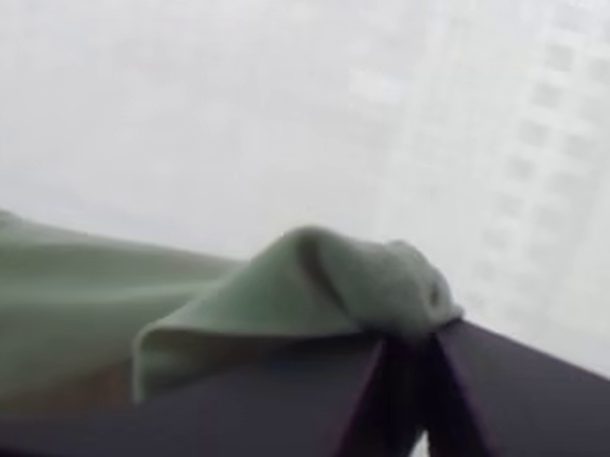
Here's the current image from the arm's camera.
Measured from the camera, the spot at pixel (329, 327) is 98 mm away.
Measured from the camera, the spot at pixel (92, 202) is 629 mm away.
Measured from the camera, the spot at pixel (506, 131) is 509 mm away.
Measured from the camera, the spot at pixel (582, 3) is 462 mm away.
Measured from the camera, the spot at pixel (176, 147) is 580 mm away.
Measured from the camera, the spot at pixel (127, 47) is 556 mm away.
